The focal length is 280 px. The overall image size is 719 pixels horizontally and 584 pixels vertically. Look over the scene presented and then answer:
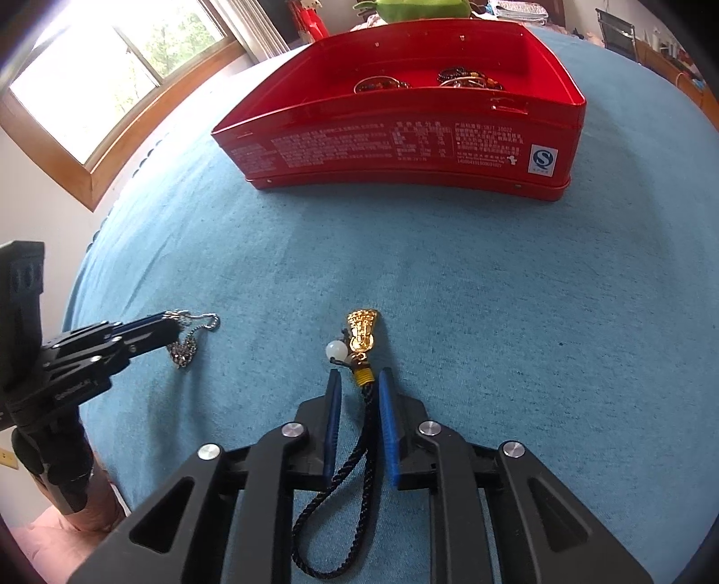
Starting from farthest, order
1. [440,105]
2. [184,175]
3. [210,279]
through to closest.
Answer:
[184,175]
[210,279]
[440,105]

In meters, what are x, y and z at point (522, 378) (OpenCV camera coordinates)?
(0.073, 0.032, 0.106)

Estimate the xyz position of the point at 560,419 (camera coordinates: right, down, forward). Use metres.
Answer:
(0.090, 0.051, 0.092)

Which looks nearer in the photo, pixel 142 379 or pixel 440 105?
pixel 440 105

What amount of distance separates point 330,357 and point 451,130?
13.1cm

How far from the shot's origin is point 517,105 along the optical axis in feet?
0.279

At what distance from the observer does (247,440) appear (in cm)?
13.6

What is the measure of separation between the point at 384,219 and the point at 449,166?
51mm

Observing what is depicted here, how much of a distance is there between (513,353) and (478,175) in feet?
0.328

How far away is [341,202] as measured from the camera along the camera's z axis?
175mm

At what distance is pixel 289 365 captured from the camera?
145mm

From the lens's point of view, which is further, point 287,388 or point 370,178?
point 370,178

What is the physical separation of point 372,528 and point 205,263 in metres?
0.220

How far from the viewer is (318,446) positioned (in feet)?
0.239

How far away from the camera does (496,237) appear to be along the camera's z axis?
0.133 metres

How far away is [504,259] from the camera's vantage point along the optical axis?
127mm

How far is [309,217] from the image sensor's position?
0.180m

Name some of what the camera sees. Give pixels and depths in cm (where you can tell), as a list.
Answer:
- dark braided cord (354, 467)
- gold charm (361, 335): 13.1 cm
- window (107, 81)
- red tin (404, 148): 13.7 cm
- white bead (337, 349): 12.9 cm
